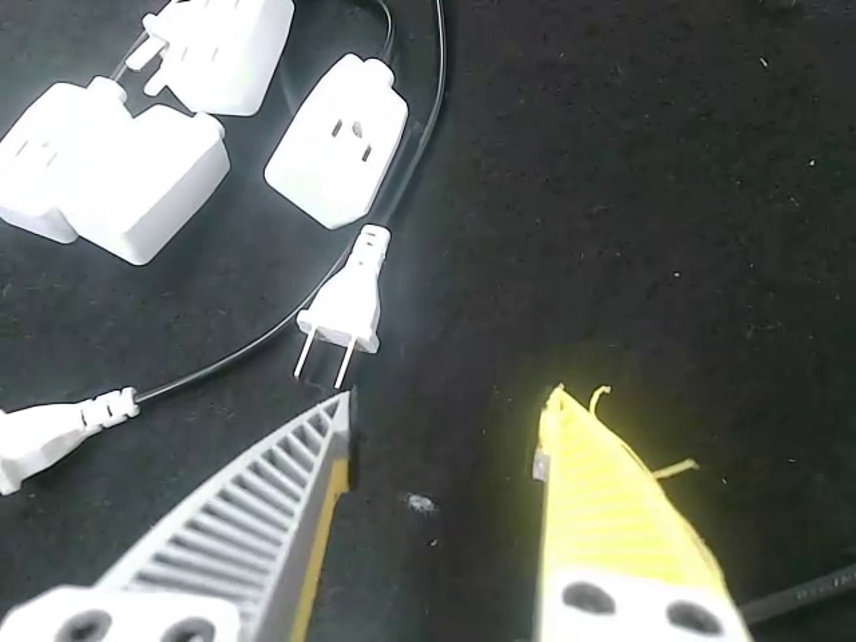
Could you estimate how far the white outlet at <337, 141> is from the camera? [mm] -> About 184 mm
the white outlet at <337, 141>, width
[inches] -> About 1.3 in
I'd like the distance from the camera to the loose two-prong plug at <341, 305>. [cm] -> About 17.7 cm
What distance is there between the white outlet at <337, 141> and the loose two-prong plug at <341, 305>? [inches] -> About 2.0 in
